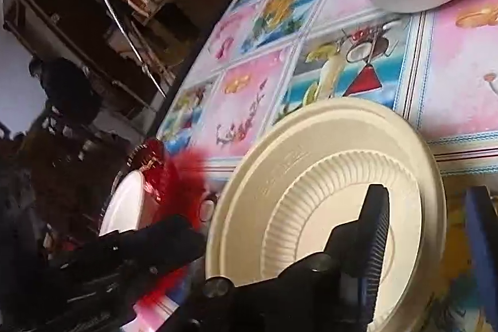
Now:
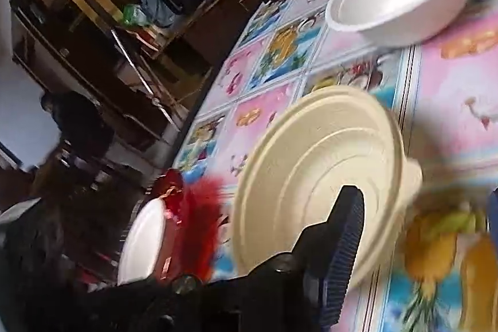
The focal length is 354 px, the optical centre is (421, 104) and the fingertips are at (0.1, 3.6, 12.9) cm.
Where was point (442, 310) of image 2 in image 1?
[456, 314]
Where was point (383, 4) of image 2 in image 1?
out of view
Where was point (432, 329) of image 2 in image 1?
out of view
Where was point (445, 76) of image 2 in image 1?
[461, 47]
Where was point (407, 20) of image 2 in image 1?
out of view
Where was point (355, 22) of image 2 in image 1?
out of view
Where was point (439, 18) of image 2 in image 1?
out of view
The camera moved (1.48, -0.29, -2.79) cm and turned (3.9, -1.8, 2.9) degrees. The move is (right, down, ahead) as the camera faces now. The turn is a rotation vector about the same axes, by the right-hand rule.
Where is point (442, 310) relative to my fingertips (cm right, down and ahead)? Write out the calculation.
Same point in image 1: (456, 314)
Lens distortion: too large to triangulate
Estimated depth: about 16.3 cm
Right of the camera: about 1.1 cm
Down from the camera: about 10.8 cm
Offset = (right, down, depth) - fingertips = (1.1, 10.8, 16.3) - (0.1, 3.6, 12.9) = (1.0, 7.2, 3.4) cm
Between the fingers? no
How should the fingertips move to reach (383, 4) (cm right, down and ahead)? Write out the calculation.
Same point in image 1: out of view, so can't triangulate
Estimated depth: about 35.6 cm
Right of the camera: about -4.0 cm
Down from the camera: about -10.4 cm
Offset = (right, down, depth) - fingertips = (-4.0, -10.4, 35.6) - (0.1, 3.6, 12.9) = (-4.1, -14.0, 22.7) cm
Between the fingers? no
